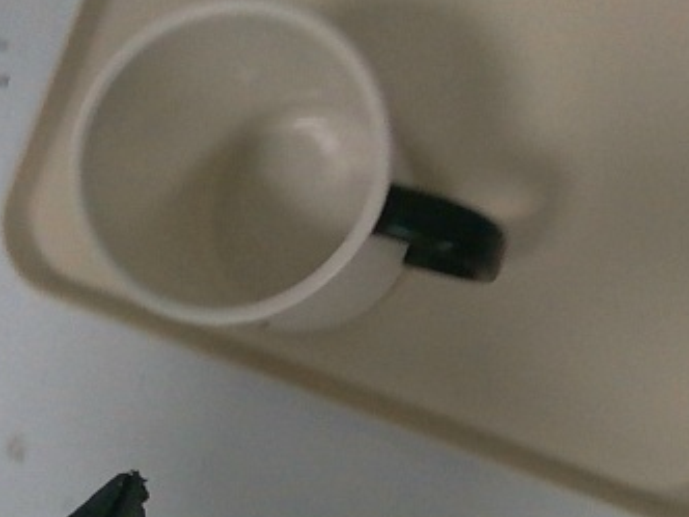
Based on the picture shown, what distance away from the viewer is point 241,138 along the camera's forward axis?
33.5 centimetres

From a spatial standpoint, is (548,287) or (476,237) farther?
(548,287)

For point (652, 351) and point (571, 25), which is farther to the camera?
point (571, 25)

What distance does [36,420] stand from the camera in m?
0.334

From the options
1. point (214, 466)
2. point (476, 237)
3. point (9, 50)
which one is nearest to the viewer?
point (476, 237)

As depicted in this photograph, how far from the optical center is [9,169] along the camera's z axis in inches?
14.09

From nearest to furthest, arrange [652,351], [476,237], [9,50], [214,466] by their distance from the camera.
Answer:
[476,237]
[652,351]
[214,466]
[9,50]

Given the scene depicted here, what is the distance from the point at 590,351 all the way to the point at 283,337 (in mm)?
115

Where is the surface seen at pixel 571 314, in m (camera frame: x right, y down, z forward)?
(0.083, 0.021, 0.298)

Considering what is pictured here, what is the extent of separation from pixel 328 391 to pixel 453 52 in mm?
141

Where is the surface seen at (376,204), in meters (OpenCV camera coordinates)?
(0.010, -0.015, 0.241)

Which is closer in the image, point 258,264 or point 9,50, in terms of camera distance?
point 258,264

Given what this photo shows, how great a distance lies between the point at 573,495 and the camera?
286 mm

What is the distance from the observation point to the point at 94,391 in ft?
1.087

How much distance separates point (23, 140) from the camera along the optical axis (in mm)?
347

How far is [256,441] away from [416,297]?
0.082 meters

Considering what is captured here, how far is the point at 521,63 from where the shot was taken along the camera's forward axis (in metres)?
0.322

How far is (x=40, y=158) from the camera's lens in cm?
35.2

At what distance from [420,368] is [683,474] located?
0.100m

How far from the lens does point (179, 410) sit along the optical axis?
1.060ft

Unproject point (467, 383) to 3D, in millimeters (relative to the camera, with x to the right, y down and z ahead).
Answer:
(46, 46, 301)

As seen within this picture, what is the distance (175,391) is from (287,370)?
0.046 m

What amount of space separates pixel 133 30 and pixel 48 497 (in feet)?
0.648
